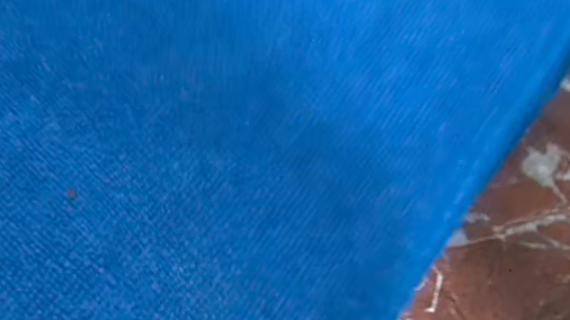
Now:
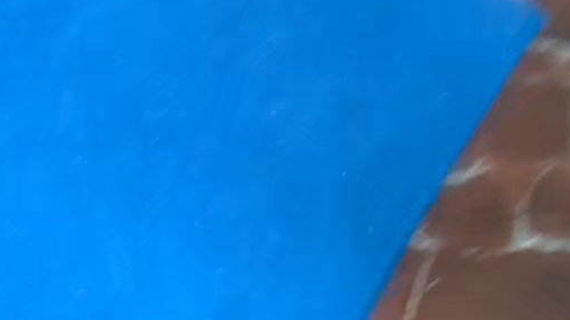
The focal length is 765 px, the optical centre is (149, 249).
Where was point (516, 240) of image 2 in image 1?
out of view
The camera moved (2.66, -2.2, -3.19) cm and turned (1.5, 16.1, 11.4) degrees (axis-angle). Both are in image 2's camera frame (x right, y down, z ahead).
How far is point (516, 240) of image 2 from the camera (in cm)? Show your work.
Match in image 1: out of view, so can't triangulate
Estimated depth ≈ 23.1 cm
